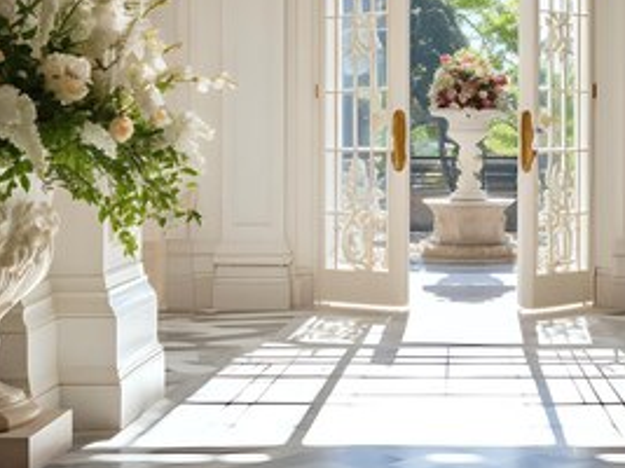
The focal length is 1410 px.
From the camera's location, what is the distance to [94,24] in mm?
4197

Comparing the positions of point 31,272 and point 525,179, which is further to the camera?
point 525,179

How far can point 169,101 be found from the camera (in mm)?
8428

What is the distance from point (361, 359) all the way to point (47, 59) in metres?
2.96

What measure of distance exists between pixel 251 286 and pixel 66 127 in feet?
15.2

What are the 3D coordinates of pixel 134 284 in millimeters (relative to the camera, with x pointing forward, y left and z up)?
(5230, 645, -183)

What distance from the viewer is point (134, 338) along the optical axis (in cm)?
512

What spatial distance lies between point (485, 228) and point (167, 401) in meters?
7.43

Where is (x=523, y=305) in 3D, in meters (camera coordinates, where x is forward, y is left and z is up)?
(8.51, -1.28, -0.44)

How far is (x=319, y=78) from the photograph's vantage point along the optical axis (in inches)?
346

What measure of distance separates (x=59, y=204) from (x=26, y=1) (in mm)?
744

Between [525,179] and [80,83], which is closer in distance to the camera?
[80,83]

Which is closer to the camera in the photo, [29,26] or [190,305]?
[29,26]

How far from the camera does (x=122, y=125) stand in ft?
13.3

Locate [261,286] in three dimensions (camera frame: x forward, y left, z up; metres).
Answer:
(8.62, 0.31, -0.32)

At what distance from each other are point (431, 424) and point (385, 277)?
3775 mm

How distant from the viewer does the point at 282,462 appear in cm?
432

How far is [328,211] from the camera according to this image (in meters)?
8.83

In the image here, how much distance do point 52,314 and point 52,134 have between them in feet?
3.23

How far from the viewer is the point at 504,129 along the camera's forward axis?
22.6 meters

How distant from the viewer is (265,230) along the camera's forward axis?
8663mm
